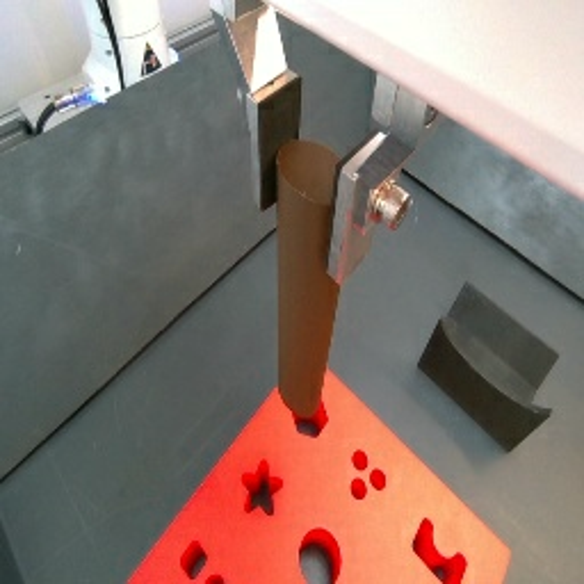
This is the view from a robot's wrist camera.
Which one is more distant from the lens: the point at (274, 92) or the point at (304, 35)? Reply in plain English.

Of the two, the point at (274, 92) and the point at (304, 35), the farther is the point at (304, 35).

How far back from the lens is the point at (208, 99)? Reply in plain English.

Looking through the camera, the point at (208, 99) is about 46.8 cm away.

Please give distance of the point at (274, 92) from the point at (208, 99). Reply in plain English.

The distance of the point at (274, 92) from the point at (208, 99) is about 36.4 cm.

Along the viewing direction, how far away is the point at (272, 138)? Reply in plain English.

The camera is separated from the point at (272, 138) by 15.2 cm.

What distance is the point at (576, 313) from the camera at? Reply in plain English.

From where the picture was taken, the point at (576, 313) is about 48.7 cm away.

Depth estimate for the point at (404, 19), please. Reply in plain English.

Measured from the camera, the point at (404, 19) is 7.0 cm away.

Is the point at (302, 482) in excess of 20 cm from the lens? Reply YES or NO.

YES

